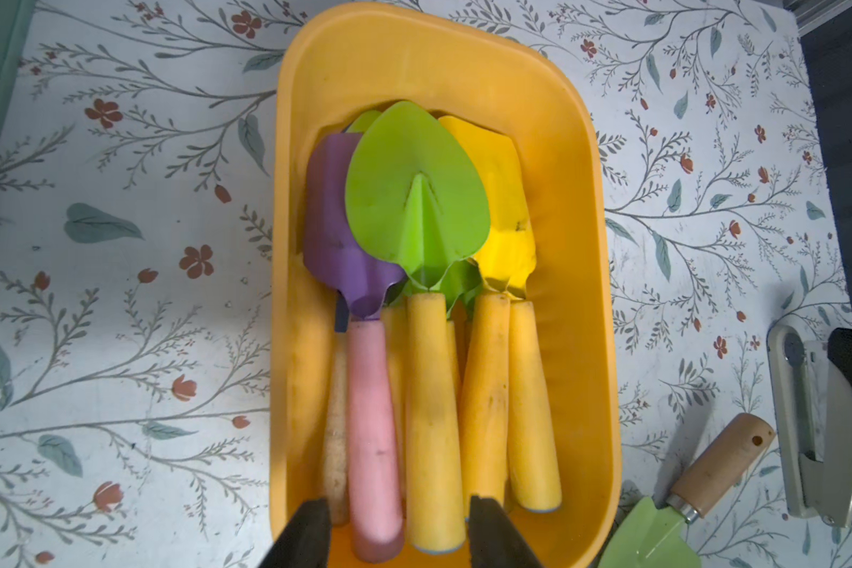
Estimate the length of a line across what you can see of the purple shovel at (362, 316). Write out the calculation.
Actual size ≈ 19.1 cm
Edges: (331, 134), (402, 545)
Size in pixels = sqrt((402 - 331)^2 + (545 - 134)^2) = 417 px
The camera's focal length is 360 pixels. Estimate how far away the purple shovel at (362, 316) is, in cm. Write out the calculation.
Depth = focal length * actual size / size in pixels = 360 * 19.1 / 417 = 16.5 cm
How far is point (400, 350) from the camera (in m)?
0.173
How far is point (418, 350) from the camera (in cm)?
15.8
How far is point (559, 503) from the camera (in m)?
0.183
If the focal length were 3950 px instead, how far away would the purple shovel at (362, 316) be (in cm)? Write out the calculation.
Depth = focal length * actual size / size in pixels = 3950 * 19.1 / 417 = 180.9 cm
